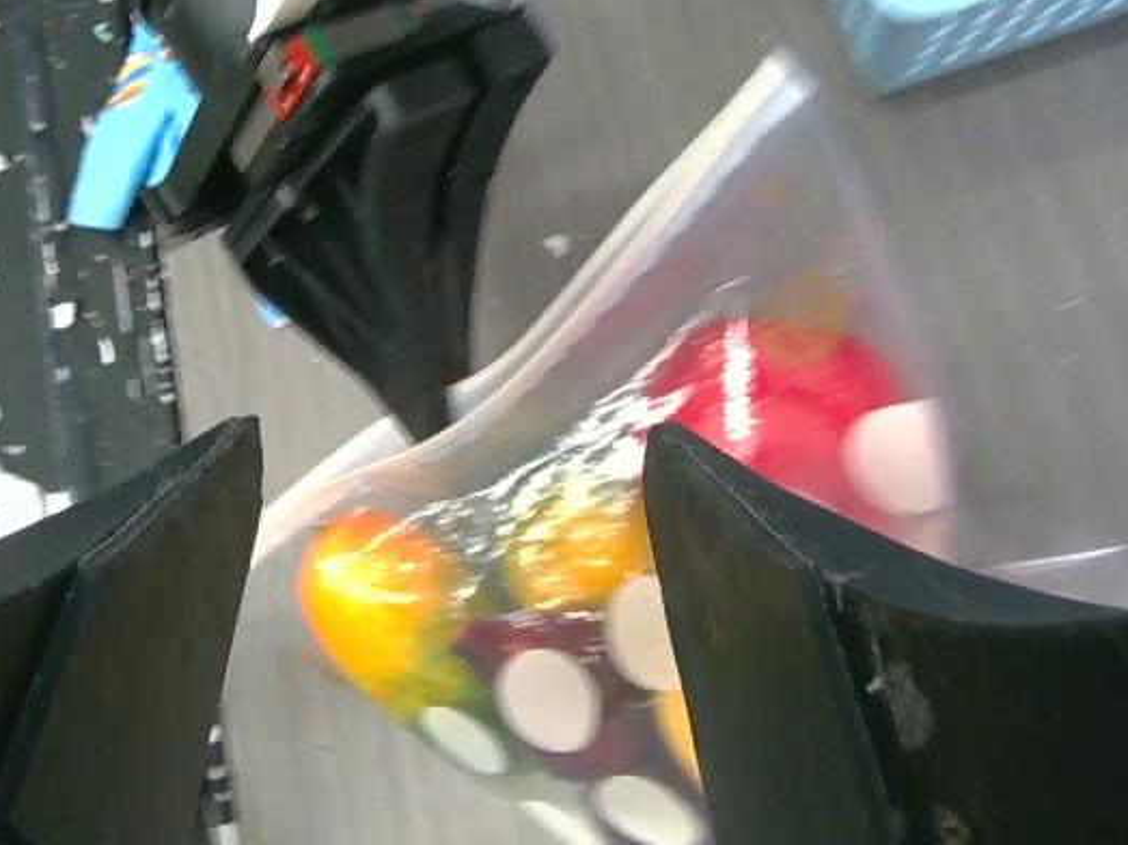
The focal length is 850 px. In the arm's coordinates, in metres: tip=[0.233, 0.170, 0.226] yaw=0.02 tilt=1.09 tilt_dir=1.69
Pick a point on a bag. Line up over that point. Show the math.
Bag: pixel (781, 410)
Spot straight below the gripper: (522, 471)
Offset right in the picture ~ 0.072 m
Offset up in the picture ~ 0.016 m
Picture right, in the arm's axes = (cos(yaw), sin(yaw)) = (cos(0.02), sin(0.02)) = (1.000, 0.020)
Picture up, in the arm's axes = (-sin(yaw), cos(yaw)) = (-0.020, 1.000)
Move = offset right * picture right + offset up * picture up = 0.072 * (1.000, 0.020) + 0.016 * (-0.020, 1.000) = (0.072, 0.017) m
New position = tip + move = (0.233, 0.170) + (0.072, 0.017) = (0.305, 0.187) m
Distance to move = sqrt(0.072**2 + 0.017**2) = 0.074 m
Lined up before moving (within 0.02 m)? 0.074 >= 0.02, so no
